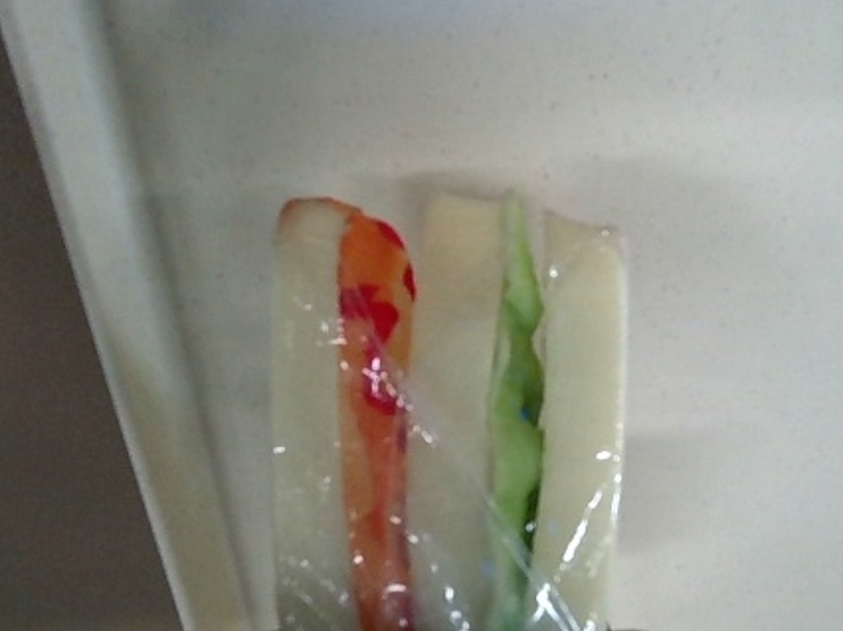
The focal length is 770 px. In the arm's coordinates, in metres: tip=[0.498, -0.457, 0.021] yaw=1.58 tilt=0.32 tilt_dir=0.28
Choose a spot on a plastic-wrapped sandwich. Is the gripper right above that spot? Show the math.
Plastic-wrapped sandwich: pixel (450, 390)
Spot straight below the gripper: (477, 528)
Error right in the picture ≈ -0.001 m
Error up in the picture ≈ 0.067 m
Picture right, in the arm's axes = (cos(yaw), sin(yaw)) = (cos(1.58), sin(1.58)) = (-0.009, 1.000)
Picture up, in the arm's axes = (-sin(yaw), cos(yaw)) = (-1.000, -0.009)
Move = error right × picture right + error up × picture up = -0.001 × (-0.009, 1.000) + 0.067 × (-1.000, -0.009) = (-0.067, -0.002) m
Target = tip + move = (0.498, -0.457) + (-0.067, -0.002) = (0.431, -0.459) m
Distance to move = √((-0.067)² + (-0.002)²) = 0.067 m
Lined up (within 0.02 m)? 0.067 ≥ 0.02, so no
